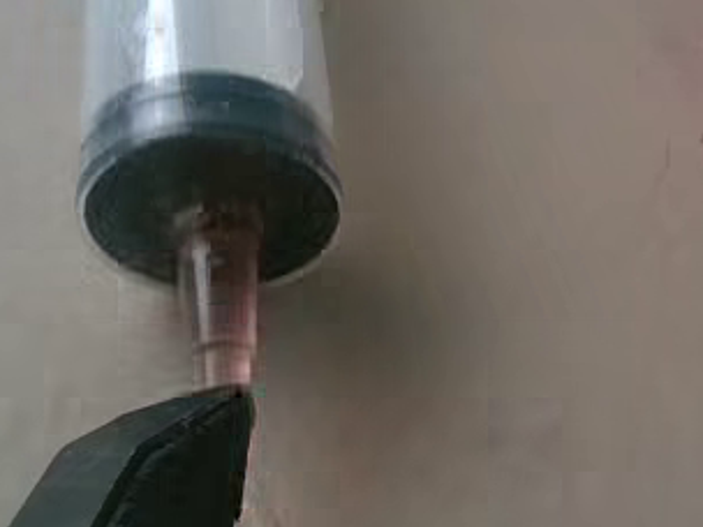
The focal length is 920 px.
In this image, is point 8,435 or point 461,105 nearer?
point 8,435

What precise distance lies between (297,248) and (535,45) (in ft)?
0.283

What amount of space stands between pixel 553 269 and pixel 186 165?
6.7 centimetres

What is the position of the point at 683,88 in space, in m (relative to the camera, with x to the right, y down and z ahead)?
(0.071, -0.038, 0.191)

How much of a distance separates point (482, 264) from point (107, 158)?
0.064 m

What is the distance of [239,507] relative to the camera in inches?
3.85

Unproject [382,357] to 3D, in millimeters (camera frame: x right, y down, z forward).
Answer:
(5, 15, 144)

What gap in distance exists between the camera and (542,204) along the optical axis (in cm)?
16.9

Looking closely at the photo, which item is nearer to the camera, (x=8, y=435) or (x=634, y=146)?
(x=8, y=435)

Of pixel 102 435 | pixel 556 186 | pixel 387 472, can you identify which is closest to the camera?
pixel 102 435

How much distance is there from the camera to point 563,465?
13.5 centimetres

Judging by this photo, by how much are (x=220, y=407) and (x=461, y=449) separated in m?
0.053

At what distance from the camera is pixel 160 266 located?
140 mm

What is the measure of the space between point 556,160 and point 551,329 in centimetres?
4.1

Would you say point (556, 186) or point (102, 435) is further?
point (556, 186)

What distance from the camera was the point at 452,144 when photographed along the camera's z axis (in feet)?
0.575

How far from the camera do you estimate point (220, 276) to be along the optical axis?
0.428ft

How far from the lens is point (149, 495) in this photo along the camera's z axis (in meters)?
0.074

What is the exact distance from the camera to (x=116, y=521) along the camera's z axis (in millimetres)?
69

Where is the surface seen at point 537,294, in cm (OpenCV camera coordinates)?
(3.2, 0.5, 15.6)

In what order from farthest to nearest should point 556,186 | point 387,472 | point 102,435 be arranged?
point 556,186
point 387,472
point 102,435

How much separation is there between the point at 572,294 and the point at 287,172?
57 mm

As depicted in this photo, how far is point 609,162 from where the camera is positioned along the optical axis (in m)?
0.178
